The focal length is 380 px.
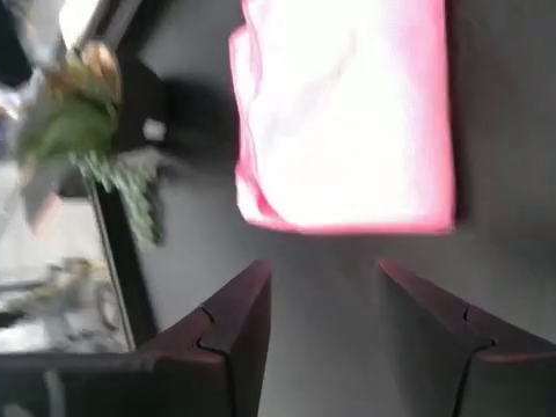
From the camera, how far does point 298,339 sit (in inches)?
10.36

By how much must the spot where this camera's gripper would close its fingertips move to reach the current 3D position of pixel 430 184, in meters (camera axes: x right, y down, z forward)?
(0.064, -0.032, 0.079)

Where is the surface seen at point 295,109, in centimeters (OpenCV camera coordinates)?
(1.1, -6.0, 22.8)

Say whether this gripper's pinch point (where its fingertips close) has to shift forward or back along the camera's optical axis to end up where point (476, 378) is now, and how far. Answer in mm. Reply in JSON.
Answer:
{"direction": "back", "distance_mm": 53}

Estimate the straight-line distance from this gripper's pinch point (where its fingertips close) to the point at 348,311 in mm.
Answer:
136

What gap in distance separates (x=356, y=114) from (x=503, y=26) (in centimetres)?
7.9

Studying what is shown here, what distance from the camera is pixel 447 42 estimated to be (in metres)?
0.189

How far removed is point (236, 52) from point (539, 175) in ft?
0.659

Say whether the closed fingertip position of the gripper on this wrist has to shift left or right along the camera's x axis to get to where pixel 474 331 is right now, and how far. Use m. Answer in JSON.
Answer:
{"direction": "right", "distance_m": 0.020}

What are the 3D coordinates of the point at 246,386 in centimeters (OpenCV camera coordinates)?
(-0.6, 3.5, 7.3)

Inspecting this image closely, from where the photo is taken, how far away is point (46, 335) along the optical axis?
282.8cm

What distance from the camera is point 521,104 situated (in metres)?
0.167

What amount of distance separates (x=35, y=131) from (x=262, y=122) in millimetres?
179

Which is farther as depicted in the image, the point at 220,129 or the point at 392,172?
the point at 220,129

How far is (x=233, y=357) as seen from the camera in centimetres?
6.1

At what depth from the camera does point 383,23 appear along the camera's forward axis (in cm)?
19.5

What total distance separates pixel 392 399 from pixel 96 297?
2.654 metres

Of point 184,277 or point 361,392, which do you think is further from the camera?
point 184,277

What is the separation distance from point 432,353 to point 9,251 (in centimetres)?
462.5

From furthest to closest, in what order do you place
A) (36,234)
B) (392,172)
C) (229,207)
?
1. (36,234)
2. (229,207)
3. (392,172)

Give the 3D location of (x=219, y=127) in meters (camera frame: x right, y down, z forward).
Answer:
(-0.049, -0.067, 0.315)

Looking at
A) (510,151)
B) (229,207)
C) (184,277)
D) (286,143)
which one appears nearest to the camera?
(510,151)

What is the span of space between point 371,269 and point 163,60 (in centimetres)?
28.8

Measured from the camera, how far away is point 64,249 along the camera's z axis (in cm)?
289.6

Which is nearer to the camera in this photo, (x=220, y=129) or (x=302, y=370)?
(x=302, y=370)

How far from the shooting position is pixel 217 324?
0.218ft

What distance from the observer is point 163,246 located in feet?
1.253
